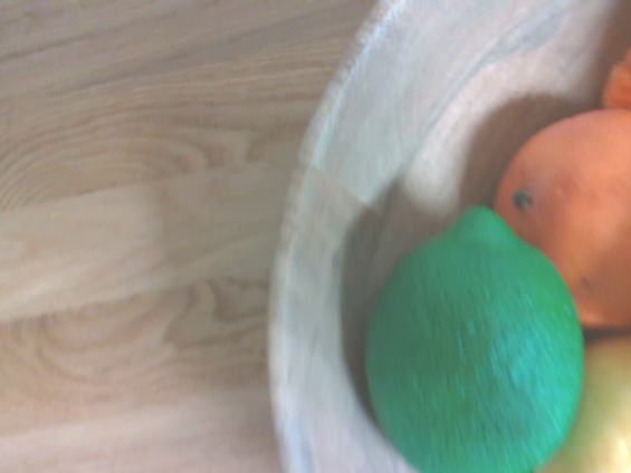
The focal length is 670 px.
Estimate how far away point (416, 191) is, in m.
0.236
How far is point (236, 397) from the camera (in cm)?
30.2
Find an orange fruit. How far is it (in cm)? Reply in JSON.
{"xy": [615, 212], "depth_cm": 21.2}
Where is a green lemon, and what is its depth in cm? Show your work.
Position in the image: (475, 350)
Opposite edges: (396, 449), (556, 269)
Apparent size = √((556 - 396)² + (449 - 269)²) = 241 px
Actual size ≈ 7.4 cm
Distance from the camera = focal length × actual size / apparent size = 670 × 7.4 / 241 = 20.6 cm
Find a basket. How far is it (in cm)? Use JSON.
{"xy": [317, 334], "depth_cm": 20.3}
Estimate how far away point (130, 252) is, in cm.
31.1
